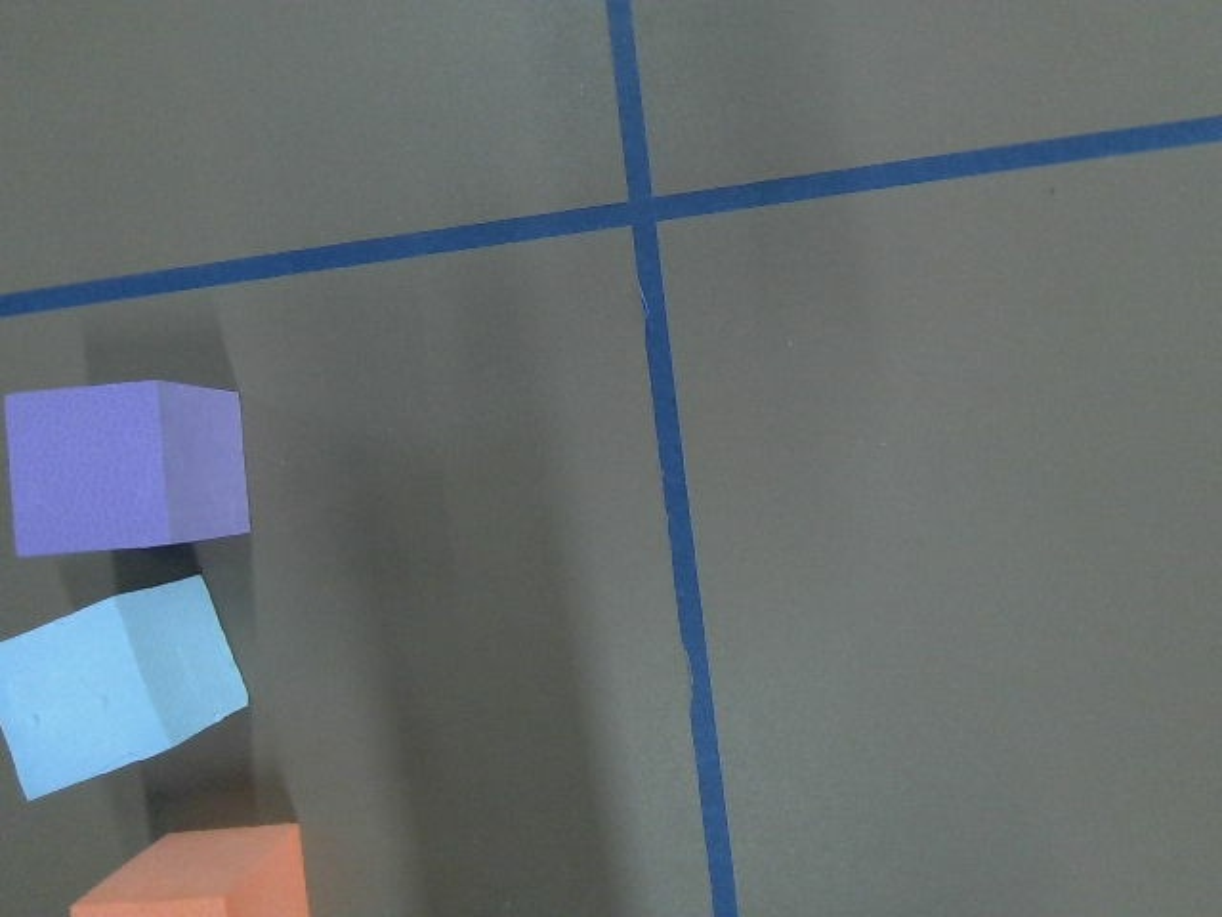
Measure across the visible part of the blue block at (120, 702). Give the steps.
Physical size ≈ 5.9 cm
Edge pixels: (85, 609), (142, 759)
Apparent size = √((142 - 85)² + (759 - 609)²) = 160 px
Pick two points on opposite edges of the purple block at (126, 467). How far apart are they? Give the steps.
Physical size ≈ 5.9 cm
Edge pixels: (119, 385), (133, 547)
Apparent size = √((133 - 119)² + (547 - 385)²) = 163 px
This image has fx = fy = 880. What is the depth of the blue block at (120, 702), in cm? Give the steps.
Distance from the camera = focal length × physical size / apparent size = 880 × 5.9 / 160 = 32.5 cm
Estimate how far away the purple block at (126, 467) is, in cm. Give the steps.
Distance from the camera = focal length × physical size / apparent size = 880 × 5.9 / 163 = 31.9 cm
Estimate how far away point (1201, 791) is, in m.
0.352
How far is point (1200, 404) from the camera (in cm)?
35.0
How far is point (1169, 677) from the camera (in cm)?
35.2
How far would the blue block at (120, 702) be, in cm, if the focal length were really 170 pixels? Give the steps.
Distance from the camera = focal length × physical size / apparent size = 170 × 5.9 / 160 = 6.3 cm
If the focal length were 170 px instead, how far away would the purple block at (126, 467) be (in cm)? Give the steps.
Distance from the camera = focal length × physical size / apparent size = 170 × 5.9 / 163 = 6.2 cm
